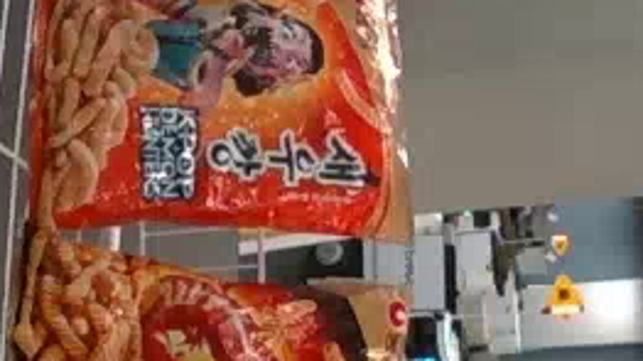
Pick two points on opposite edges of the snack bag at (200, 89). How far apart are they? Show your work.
Real span ≈ 20.2 cm
Edge pixels: (33, 82), (396, 98)
Span in the image = √((396 − 33)² + (98 − 82)²) = 363 px
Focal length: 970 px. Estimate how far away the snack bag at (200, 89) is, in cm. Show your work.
Distance from the camera = focal length × real span ÷ span in the image = 970 × 20.2 ÷ 363 = 54.0 cm
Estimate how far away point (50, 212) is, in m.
0.50
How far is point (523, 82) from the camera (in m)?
1.78
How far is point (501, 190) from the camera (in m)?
2.26
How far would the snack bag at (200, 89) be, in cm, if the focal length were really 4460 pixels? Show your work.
Distance from the camera = focal length × real span ÷ span in the image = 4460 × 20.2 ÷ 363 = 248.2 cm
